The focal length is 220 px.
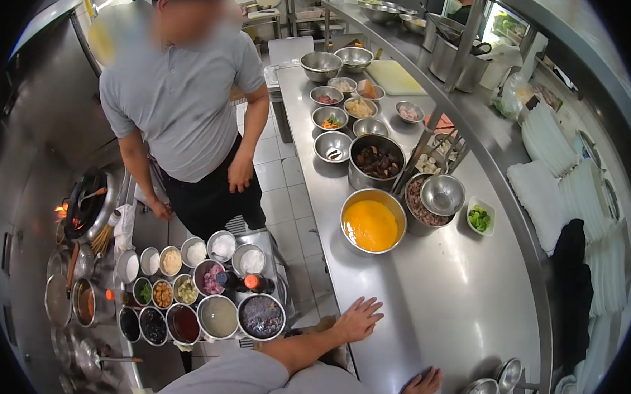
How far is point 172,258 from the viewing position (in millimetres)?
751

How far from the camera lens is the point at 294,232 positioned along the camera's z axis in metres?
1.678

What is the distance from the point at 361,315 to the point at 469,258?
1.593ft

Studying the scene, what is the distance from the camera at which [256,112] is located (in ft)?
2.403

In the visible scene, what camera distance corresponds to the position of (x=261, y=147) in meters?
2.129

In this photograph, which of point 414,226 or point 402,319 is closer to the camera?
point 402,319

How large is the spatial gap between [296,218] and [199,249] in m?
1.006

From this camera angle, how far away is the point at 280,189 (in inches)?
74.72

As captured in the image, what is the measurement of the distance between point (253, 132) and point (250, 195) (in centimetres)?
53.5

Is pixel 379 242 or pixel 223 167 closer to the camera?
pixel 379 242

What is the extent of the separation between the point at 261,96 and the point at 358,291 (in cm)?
75.7

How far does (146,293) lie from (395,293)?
1013 millimetres

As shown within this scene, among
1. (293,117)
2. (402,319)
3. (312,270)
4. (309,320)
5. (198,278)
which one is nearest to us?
(402,319)

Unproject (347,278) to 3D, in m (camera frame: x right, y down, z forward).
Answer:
(0.102, 0.258, 0.661)

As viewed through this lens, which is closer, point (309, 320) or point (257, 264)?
point (257, 264)

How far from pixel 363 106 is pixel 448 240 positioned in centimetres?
68.3

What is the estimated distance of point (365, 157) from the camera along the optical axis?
0.789 m

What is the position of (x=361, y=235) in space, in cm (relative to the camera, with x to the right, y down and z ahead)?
(14.2, 11.9, 67.0)

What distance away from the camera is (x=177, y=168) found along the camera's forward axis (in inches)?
24.24

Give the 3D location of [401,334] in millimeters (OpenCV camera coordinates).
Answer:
(275, 436, 558)

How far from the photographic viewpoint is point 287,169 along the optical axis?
6.514 ft

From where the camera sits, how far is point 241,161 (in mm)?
730

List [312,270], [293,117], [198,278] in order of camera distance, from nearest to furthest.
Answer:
[198,278] < [293,117] < [312,270]
